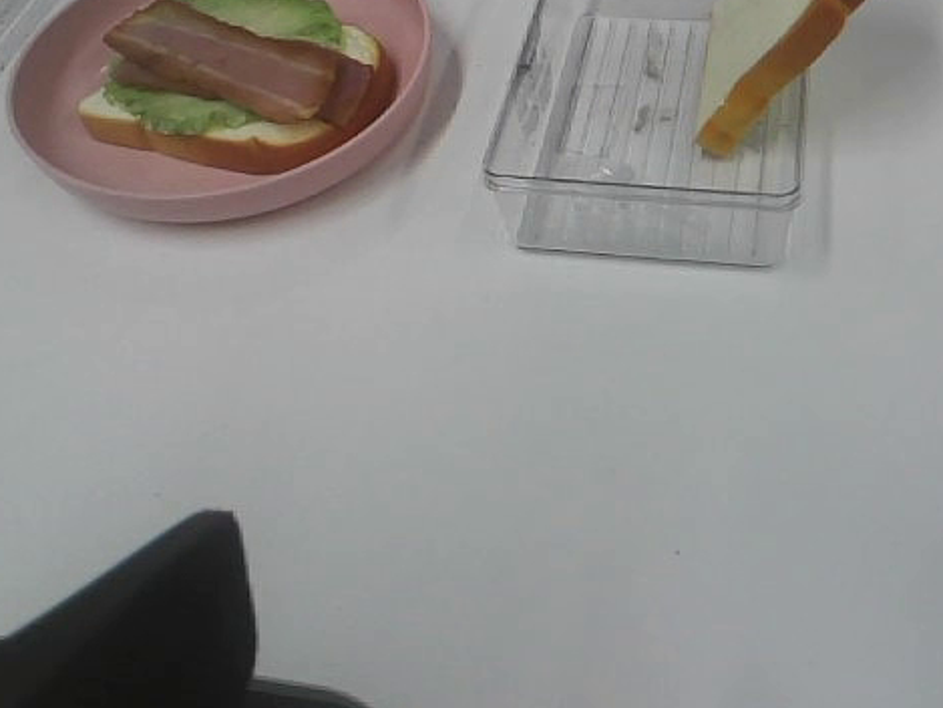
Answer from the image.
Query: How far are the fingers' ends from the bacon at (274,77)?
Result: 16.1 inches
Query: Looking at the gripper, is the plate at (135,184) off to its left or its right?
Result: left
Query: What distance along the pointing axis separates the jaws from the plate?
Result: 14.6 inches
